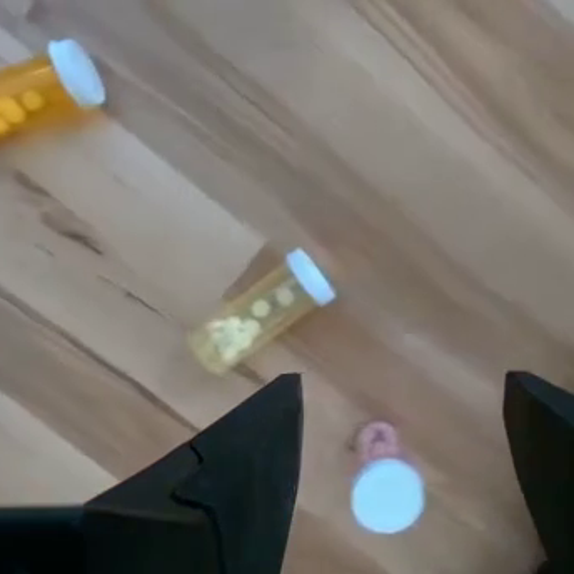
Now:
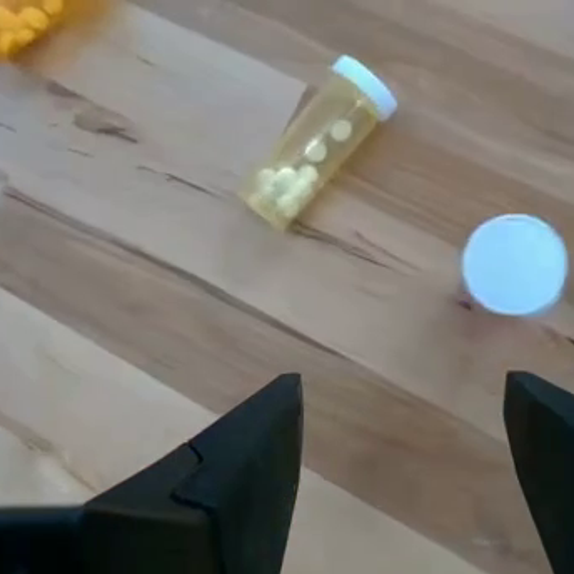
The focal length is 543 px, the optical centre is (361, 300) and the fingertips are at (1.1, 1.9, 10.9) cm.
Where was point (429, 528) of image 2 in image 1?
out of view
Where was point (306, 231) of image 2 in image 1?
[244, 370]
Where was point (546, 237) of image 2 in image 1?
[410, 478]
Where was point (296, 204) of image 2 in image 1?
[239, 356]
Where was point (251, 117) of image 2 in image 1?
[209, 258]
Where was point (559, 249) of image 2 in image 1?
[418, 487]
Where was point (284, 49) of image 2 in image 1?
[247, 202]
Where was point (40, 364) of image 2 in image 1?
out of view
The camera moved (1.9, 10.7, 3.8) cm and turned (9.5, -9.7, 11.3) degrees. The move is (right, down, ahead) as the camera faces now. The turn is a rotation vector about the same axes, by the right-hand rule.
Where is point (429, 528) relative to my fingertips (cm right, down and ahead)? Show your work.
Same point in image 1: out of view, so can't triangulate
Depth ~ 19.6 cm
Right of the camera = (x - centre x) * depth / focal length = (429 - 361) * 19.6 / 543 = 2.5 cm
Down from the camera = (y - centre y) * depth / focal length = (528 - 300) * 19.6 / 543 = 8.2 cm
From the fingertips = (right, down, depth) - fingertips = (2.5, 8.2, 19.6) - (1.1, 1.9, 10.9) = (1.4, 6.3, 8.7) cm
Is that point where the fingertips would close? no
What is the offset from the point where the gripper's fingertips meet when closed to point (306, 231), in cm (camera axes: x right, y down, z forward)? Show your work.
Same point in image 1: (244, 370)
Lens distortion: small
Without the rotation = (244, 370) rotated by (-9.5, 9.7, -11.3) degrees = (360, 475)
Disparity in y = 475 - 231 = 244 px
Pixels from centre = 475 - 300 = 175 px
Depth = (focal length * move down - pixels from centre * move ahead) / disparity = (543 * 10.7 - 175 * 3.8) / 244 = (5810.1 - 665) / 244 = 5145.1 / 244 = 21.1 cm
Right of the camera = (x - centre x) * depth / focal length = (306 - 361) * 21.1 / 543 = -2.1 cm
Down from the camera = (y - centre y) * depth / focal length = (231 - 300) * 21.1 / 543 = -2.7 cm
From the fingertips = (right, down, depth) - fingertips = (-2.1, -2.7, 21.1) - (1.1, 1.9, 10.9) = (-3.2, -4.6, 10.2) cm
Is that point where the fingertips would close? no
